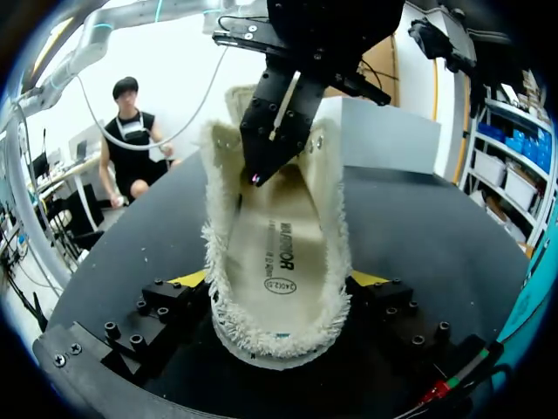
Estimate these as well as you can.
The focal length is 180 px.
- the point at 418,190 camera range (centimeters): 26.4
- the point at 355,147 depth (centimeters): 34.0
- the point at 309,127/the point at 261,308 closer to camera: point at 261,308
- the point at 339,309 z-depth (centimeters): 7.4
- the point at 299,107 z-depth (centimeters): 10.8
- the point at 289,324 camera range (centimeters): 7.6
- point-to-point distance the point at 309,127–the point at 261,308 (centimeters): 11.0
